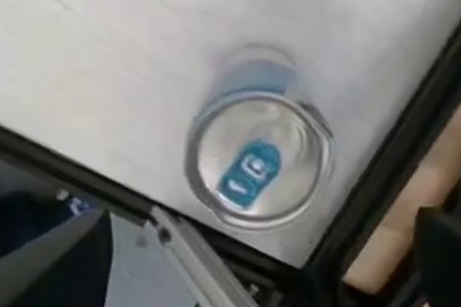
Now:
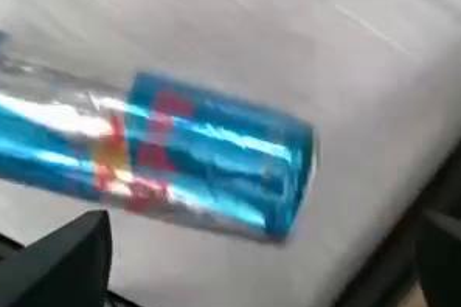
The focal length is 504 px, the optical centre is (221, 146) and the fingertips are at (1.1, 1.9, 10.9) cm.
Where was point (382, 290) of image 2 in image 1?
[373, 196]
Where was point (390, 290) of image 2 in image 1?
[378, 198]
